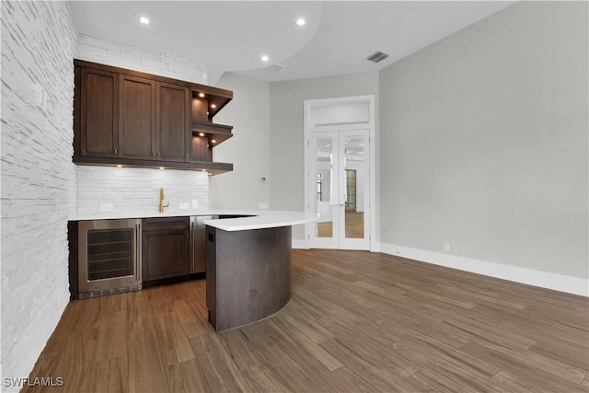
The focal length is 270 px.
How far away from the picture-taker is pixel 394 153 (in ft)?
16.7

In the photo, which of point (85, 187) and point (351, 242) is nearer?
point (85, 187)

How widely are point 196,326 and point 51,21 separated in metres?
2.85

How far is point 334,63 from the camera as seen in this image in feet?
16.4

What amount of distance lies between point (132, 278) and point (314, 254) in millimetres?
3002

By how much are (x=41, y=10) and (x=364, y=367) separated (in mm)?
3454

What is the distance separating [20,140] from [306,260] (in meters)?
3.80

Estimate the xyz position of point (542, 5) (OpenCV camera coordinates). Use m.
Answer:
(2.99, -2.31, 3.21)

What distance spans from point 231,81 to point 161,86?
2.02m

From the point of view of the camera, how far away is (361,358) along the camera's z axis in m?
1.84

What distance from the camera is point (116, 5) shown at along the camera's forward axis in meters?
2.82

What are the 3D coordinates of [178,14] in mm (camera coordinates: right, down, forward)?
(-1300, -2034, 2971)

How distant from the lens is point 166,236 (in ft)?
11.0

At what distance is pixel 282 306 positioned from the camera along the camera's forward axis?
2676 millimetres

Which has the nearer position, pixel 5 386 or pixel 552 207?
pixel 5 386

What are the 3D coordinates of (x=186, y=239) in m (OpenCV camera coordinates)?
(-1.42, 0.57, 3.50)

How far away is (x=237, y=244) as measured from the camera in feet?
7.56

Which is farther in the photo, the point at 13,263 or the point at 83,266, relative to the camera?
the point at 83,266

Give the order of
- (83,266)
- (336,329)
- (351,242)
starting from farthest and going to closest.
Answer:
1. (351,242)
2. (83,266)
3. (336,329)

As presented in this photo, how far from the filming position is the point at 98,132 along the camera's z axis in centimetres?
326

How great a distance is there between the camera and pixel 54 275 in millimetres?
2369

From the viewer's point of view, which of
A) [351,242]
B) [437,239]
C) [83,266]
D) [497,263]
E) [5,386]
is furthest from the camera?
[351,242]

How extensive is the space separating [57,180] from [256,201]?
3.47m
